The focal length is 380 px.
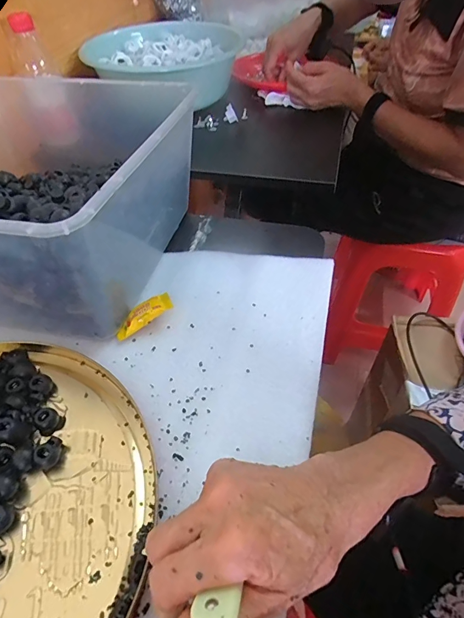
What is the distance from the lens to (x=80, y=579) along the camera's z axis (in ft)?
0.755

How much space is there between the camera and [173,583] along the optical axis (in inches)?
7.10

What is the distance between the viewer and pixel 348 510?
218 mm

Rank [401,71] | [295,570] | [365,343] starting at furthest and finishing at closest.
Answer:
[365,343]
[401,71]
[295,570]

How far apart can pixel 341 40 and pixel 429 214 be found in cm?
70.4

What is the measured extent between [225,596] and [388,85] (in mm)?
894

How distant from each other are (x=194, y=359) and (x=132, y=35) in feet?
2.492

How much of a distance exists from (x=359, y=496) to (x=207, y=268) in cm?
26.0

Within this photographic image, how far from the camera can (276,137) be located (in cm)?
78.6

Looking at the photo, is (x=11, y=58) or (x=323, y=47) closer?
(x=11, y=58)

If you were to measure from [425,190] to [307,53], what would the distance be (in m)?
0.386

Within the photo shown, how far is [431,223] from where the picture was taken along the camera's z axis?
2.595 feet

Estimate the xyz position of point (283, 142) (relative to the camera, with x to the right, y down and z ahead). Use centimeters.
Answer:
(10.8, -34.9, 78.4)

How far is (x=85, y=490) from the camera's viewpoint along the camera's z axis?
265mm

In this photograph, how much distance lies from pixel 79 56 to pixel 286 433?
29.88 inches

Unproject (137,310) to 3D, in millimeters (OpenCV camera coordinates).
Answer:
(-90, 2, 360)

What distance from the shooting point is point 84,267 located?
0.280 meters

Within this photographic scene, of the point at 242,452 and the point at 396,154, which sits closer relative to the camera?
the point at 242,452

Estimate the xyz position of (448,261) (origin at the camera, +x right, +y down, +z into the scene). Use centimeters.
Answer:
(53.1, -11.8, 92.2)

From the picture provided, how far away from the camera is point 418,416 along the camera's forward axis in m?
0.290

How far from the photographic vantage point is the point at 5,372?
32.1cm

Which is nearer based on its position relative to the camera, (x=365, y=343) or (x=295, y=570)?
(x=295, y=570)

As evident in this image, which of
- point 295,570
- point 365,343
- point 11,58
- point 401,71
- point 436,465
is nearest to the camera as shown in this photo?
point 295,570
